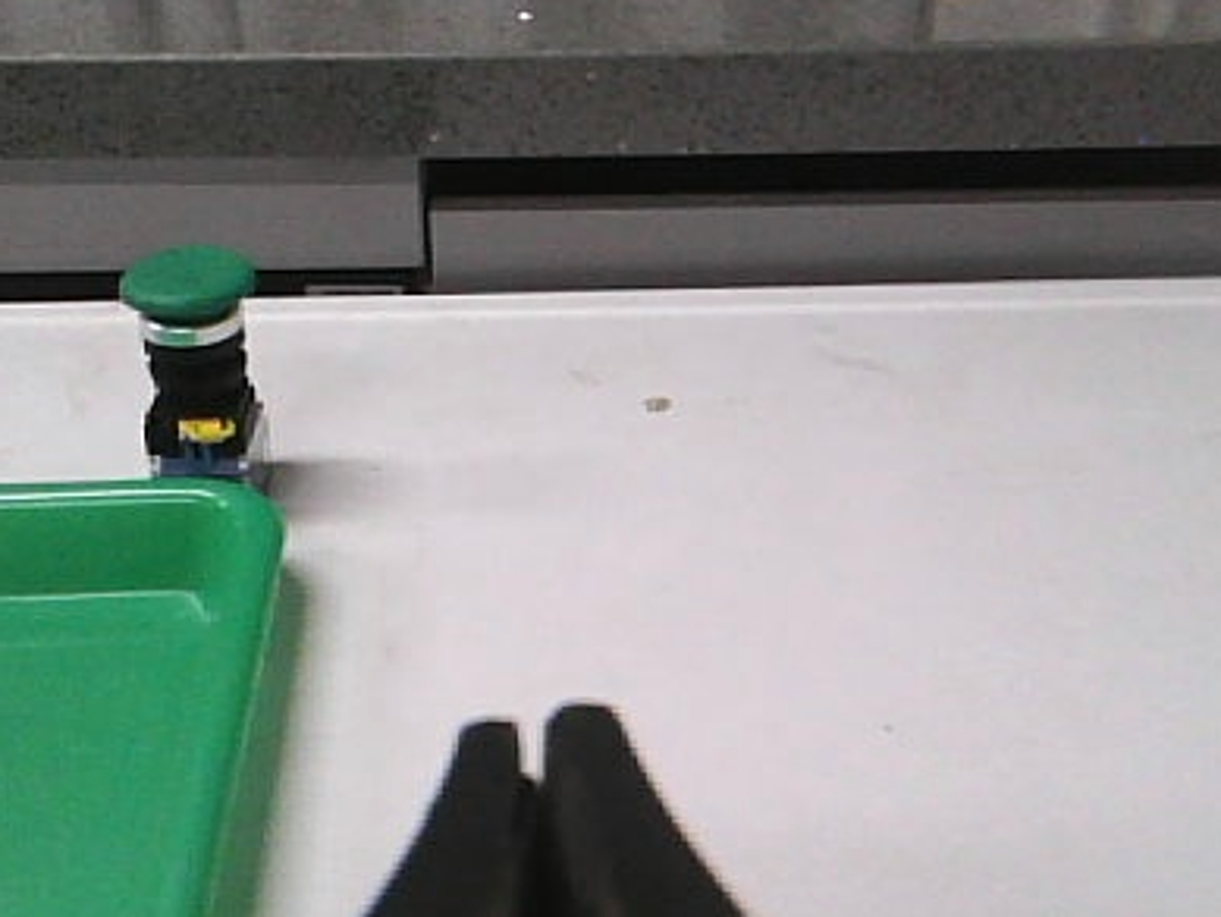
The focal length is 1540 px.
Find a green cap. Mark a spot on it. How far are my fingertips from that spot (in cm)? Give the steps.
Where the fingertips would meet: pixel (566, 834), depth: about 11.7 cm
Green cap: pixel (183, 287), depth: about 43.0 cm
Forward = object depth - fingertip depth = 43.0 - 11.7 = 31.3 cm
Right of the fingertips: about -9.8 cm
Down from the fingertips: about -6.6 cm
Total distance = sqrt(forward^2 + right^2 + down^2) = sqrt(31.3^2 + (-9.8)^2 + (-6.6)^2) = 33.5 cm
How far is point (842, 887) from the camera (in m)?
0.34
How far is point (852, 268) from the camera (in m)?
0.61
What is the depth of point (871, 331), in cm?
56.6
